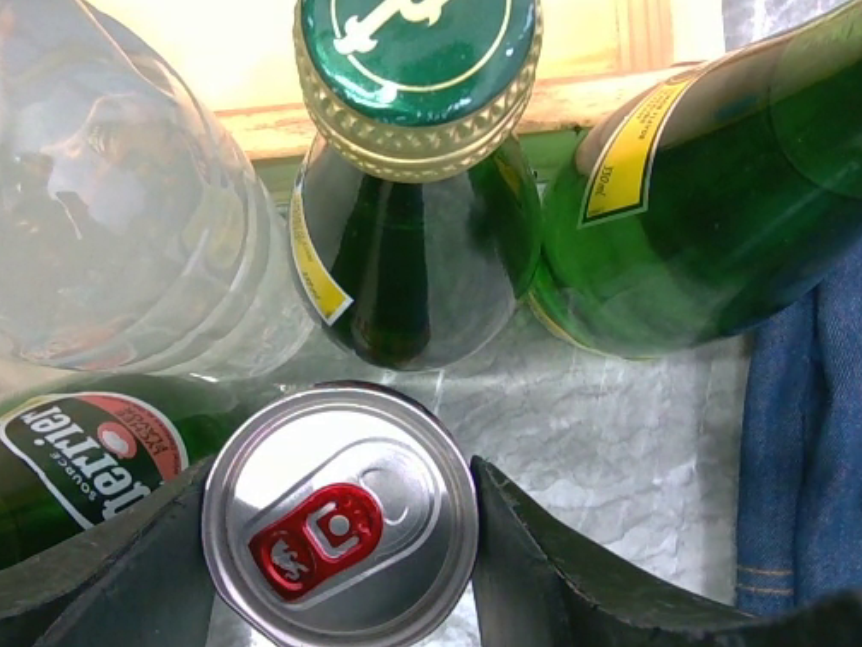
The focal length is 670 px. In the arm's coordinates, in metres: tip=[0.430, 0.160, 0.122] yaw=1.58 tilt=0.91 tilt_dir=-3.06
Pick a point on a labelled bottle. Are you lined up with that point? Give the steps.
Labelled bottle: pixel (16, 483)
Where the gripper would land if lowered vertically: (344, 476)
Error right in the picture ≈ -0.054 m
Error up in the picture ≈ 0.001 m
Picture right, in the arm's axes = (cos(yaw), sin(yaw)) = (cos(1.58), sin(1.58)) = (-0.009, 1.000)
Picture up, in the arm's axes = (-sin(yaw), cos(yaw)) = (-1.000, -0.009)
Move = error right * picture right + error up * picture up = -0.054 * (-0.009, 1.000) + 0.001 * (-1.000, -0.009) = (-0.001, -0.054) m
New position = tip + move = (0.430, 0.160) + (-0.001, -0.054) = (0.429, 0.106) m
Length of the move = sqrt((-0.001)^2 + (-0.054)^2) = 0.054 m
Lined up (within 0.02 m)? 0.054 >= 0.02, so no
